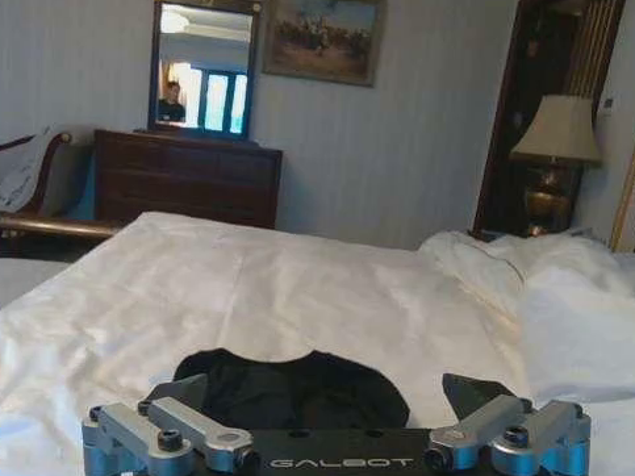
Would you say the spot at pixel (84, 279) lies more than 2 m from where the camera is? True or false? False
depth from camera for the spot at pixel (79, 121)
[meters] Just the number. 3.51
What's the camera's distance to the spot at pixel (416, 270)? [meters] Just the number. 1.50
